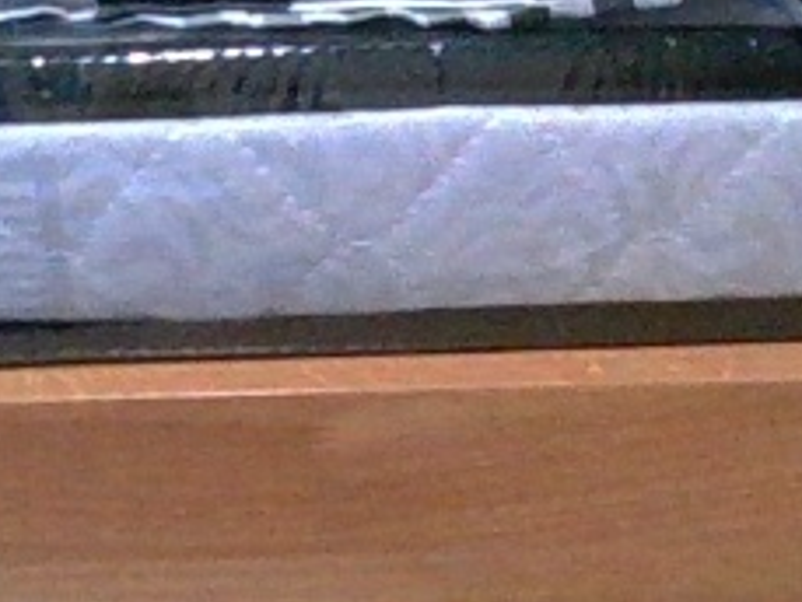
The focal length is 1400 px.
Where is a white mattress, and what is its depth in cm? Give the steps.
Location: (499, 208)
Endpoints: (406, 113), (413, 309)
Apparent span = √((413 − 406)² + (309 − 113)²) = 196 px
True span ≈ 5.4 cm
Depth = focal length × true span ÷ apparent span = 1400 × 5.4 ÷ 196 = 38.6 cm
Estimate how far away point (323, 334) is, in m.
0.38
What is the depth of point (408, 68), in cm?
35.2
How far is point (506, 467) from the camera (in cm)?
37.5
